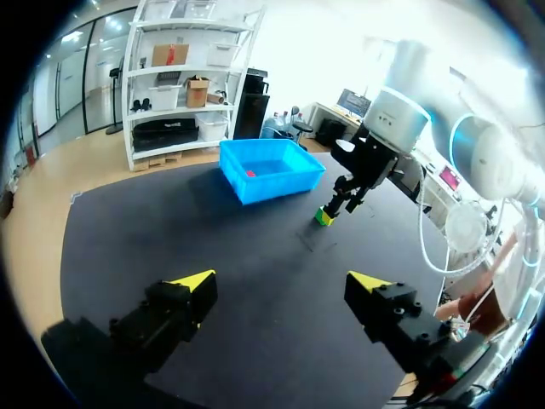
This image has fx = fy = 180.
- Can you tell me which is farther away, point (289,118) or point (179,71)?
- point (289,118)
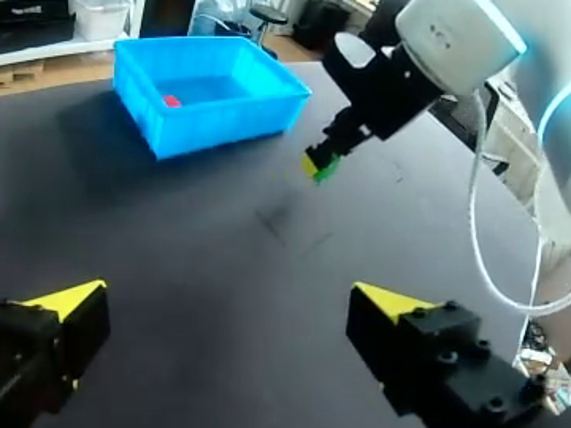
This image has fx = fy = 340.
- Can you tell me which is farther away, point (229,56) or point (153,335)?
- point (229,56)
